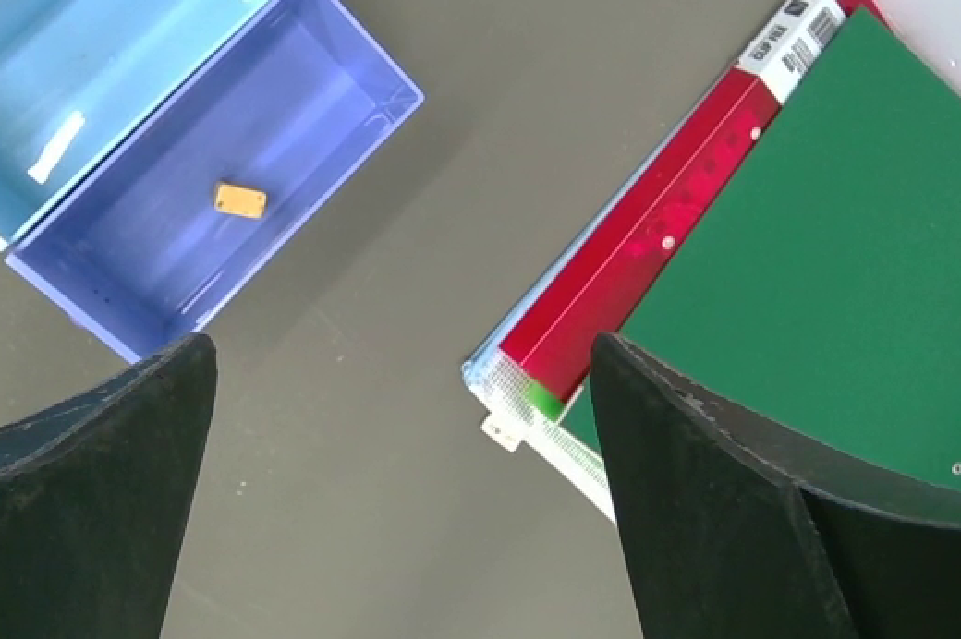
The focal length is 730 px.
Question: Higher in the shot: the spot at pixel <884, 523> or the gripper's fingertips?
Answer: The gripper's fingertips are higher in the shot.

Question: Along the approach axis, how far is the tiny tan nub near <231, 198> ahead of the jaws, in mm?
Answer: About 152mm along the axis.

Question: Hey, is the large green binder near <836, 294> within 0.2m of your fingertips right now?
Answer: no

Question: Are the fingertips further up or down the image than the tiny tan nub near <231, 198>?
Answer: In the image, the fingertips appear further down.

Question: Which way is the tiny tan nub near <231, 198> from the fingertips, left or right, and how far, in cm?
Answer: Probably 8.2cm to the left.

